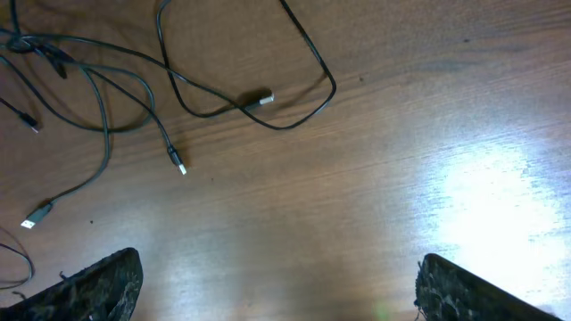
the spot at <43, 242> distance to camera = 40.6 centimetres
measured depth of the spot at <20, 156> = 35.9 centimetres
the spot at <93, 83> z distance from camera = 31.2 centimetres
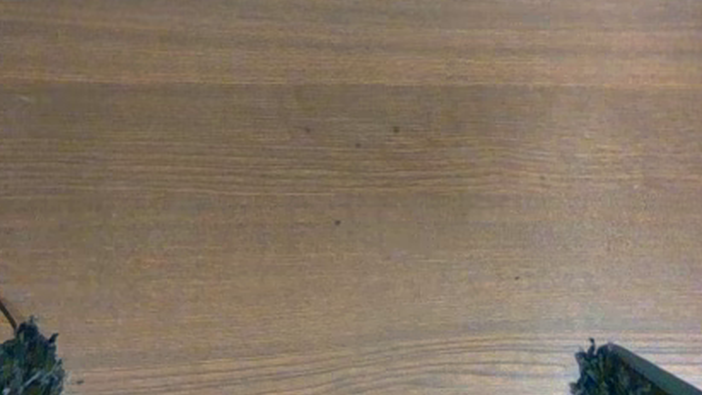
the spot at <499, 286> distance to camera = 50.5 centimetres
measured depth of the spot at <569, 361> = 50.3 centimetres
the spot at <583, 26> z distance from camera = 56.8 centimetres
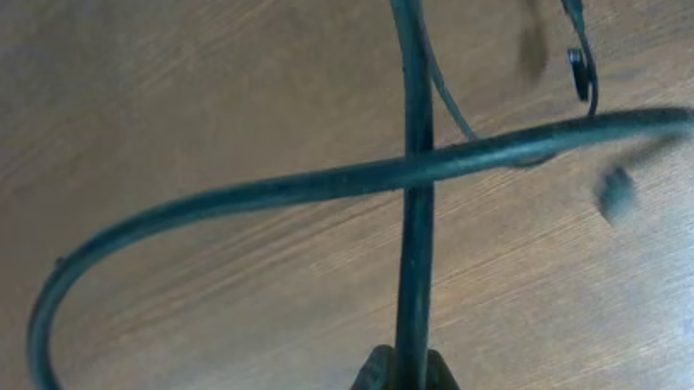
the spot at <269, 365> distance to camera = 47.2 centimetres
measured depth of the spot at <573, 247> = 37.9 centimetres
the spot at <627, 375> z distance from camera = 38.1 centimetres
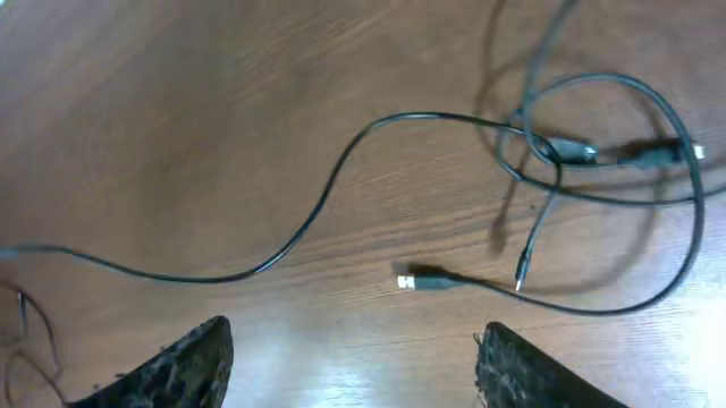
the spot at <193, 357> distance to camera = 7.3 centimetres
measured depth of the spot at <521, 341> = 7.9 centimetres
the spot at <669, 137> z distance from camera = 21.1 centimetres
